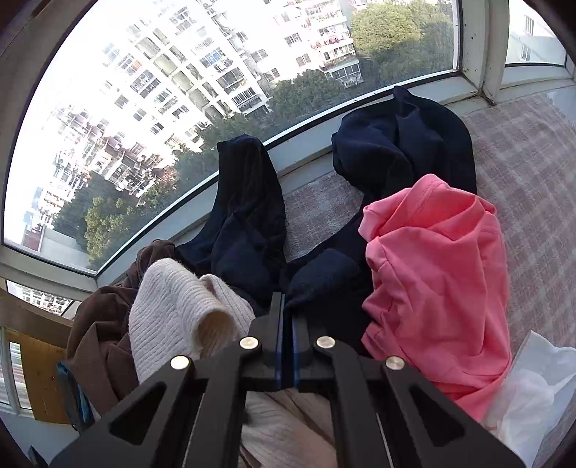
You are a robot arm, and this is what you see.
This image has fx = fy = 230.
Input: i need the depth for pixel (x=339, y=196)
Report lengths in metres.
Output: 0.281
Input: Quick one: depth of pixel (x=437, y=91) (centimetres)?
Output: 23.8
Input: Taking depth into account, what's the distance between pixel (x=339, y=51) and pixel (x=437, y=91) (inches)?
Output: 6.8
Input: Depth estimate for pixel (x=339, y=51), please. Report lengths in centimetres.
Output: 20.0
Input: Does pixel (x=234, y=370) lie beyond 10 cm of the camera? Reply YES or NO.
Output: NO
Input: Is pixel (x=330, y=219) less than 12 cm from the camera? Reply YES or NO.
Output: NO
